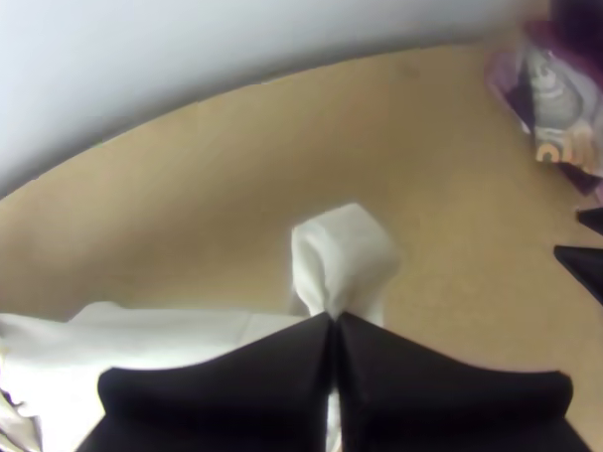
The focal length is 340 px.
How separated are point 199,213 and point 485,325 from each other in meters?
0.294

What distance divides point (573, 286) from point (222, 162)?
43.7 centimetres

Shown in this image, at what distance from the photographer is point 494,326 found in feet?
0.958

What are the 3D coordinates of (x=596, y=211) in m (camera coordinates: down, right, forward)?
(-0.017, 0.292, 0.248)

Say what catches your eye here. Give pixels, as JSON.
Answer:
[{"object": "white t-shirt", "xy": [347, 255]}]

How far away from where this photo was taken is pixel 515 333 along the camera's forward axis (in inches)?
11.47

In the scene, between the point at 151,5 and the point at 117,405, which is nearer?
the point at 117,405

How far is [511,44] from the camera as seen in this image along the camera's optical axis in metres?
0.474

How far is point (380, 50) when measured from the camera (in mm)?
569

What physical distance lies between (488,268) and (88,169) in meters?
0.430

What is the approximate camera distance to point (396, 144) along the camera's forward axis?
364 millimetres

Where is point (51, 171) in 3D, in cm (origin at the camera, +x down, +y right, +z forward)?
(-6.0, -27.8, 30.1)

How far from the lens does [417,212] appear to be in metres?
0.332

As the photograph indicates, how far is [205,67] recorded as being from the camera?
0.433 m

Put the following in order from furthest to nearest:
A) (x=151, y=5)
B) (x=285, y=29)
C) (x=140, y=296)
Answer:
(x=285, y=29) > (x=151, y=5) > (x=140, y=296)

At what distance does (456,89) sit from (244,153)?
0.311 meters

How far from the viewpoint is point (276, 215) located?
1.023 ft

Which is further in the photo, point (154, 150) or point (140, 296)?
point (154, 150)
